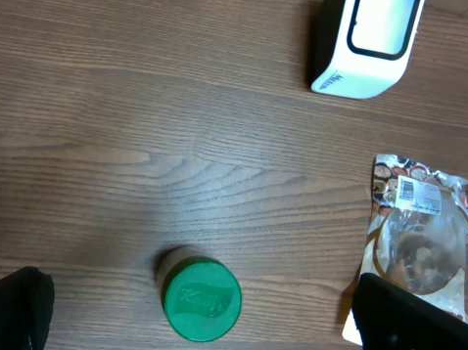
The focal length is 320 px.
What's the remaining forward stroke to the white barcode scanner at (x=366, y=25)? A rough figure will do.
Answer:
29 cm
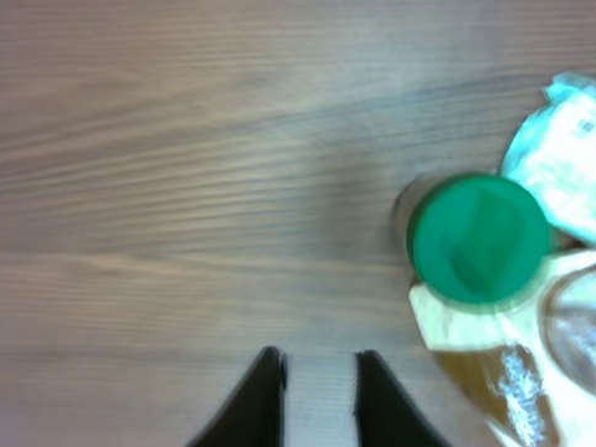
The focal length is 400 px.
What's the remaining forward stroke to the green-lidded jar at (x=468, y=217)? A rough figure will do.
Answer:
11 cm
